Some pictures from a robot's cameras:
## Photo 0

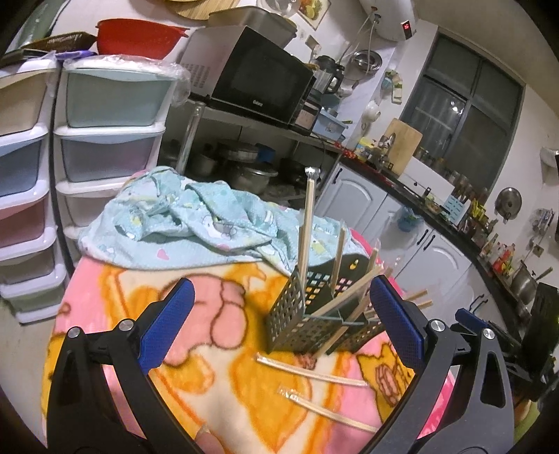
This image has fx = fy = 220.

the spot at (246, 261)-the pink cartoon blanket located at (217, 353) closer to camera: The pink cartoon blanket located at (217, 353).
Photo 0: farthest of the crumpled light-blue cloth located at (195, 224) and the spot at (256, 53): The spot at (256, 53).
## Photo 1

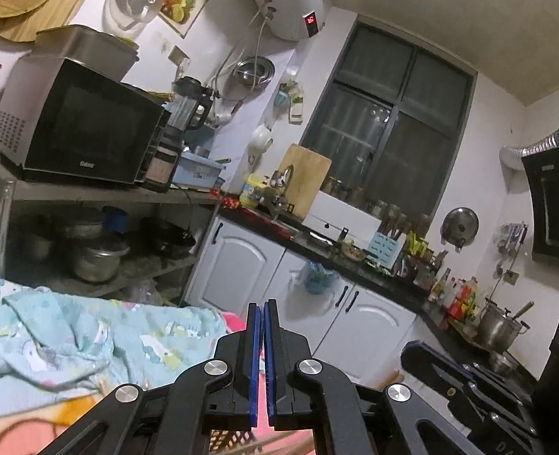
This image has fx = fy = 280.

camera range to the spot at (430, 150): 75.7in.
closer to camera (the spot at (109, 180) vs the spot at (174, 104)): The spot at (109, 180).
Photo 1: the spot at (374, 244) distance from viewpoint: 75.0in.
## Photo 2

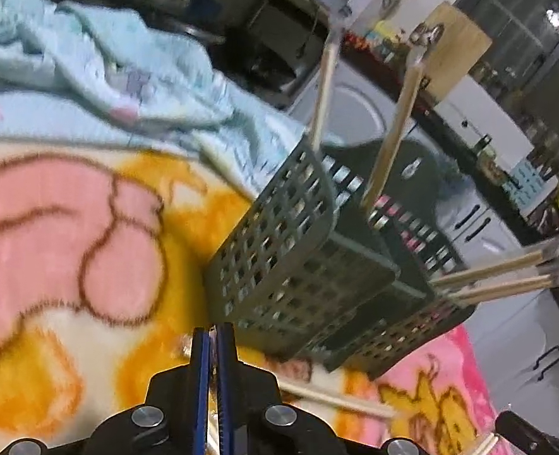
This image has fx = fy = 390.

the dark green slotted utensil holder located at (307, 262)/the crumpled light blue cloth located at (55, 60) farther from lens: The crumpled light blue cloth.
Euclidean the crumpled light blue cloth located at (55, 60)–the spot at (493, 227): 58.0in.
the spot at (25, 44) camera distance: 10.3in.
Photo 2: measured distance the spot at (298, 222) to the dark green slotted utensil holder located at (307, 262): 0.9in.
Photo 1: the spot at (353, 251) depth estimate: 68.6in.
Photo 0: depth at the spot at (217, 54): 19.2in.
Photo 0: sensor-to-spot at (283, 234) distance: 19.7in.
